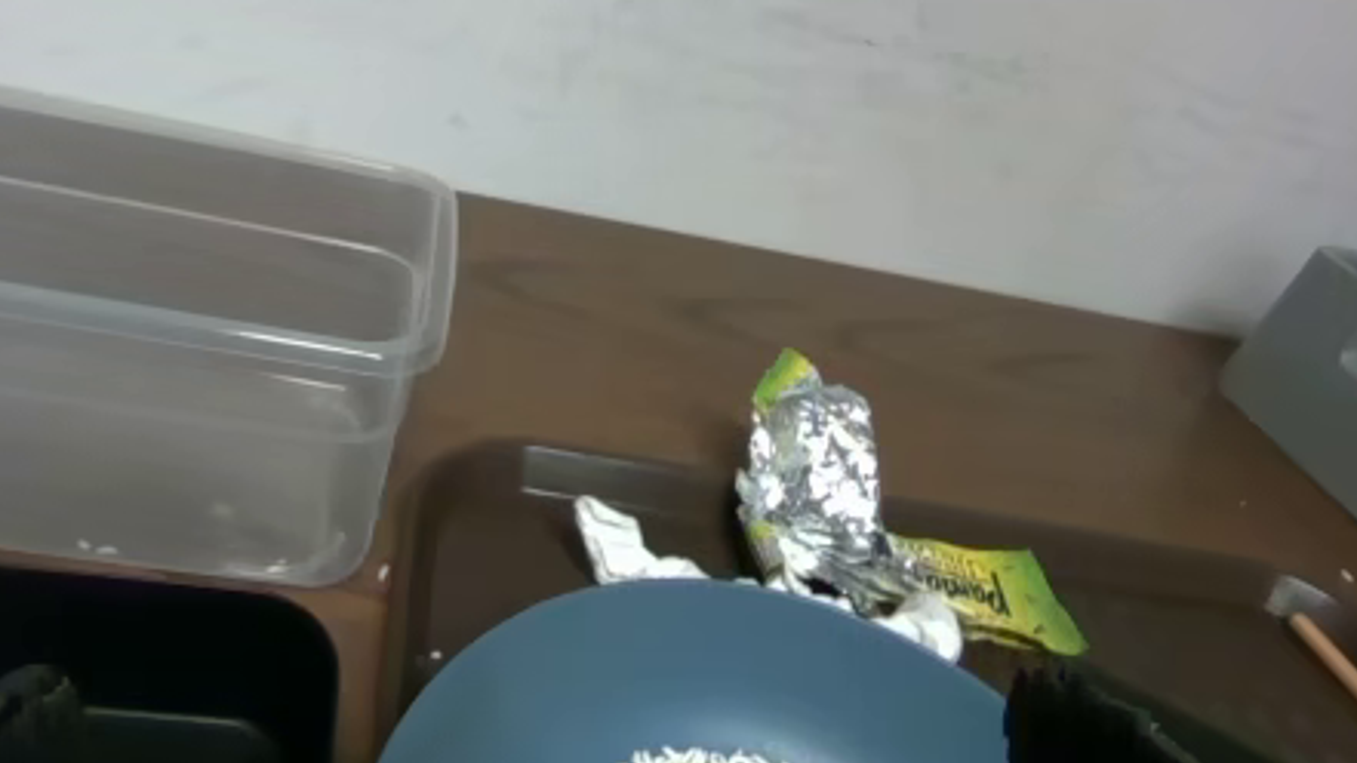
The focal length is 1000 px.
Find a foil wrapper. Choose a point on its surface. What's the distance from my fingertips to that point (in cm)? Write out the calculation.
Where the fingertips would meet: at (534, 716), depth: about 9.5 cm
Foil wrapper: at (813, 484), depth: about 36.4 cm
Ahead = object depth - fingertip depth = 36.4 - 9.5 = 26.9 cm
Right of the fingertips: about 9.9 cm
Down from the fingertips: about 1.1 cm
Distance = sqrt(ahead^2 + right^2 + down^2) = sqrt(26.9^2 + 9.9^2 + 1.1^2) = 28.7 cm
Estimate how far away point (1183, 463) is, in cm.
53.6
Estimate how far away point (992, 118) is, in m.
0.612
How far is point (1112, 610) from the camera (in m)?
0.404
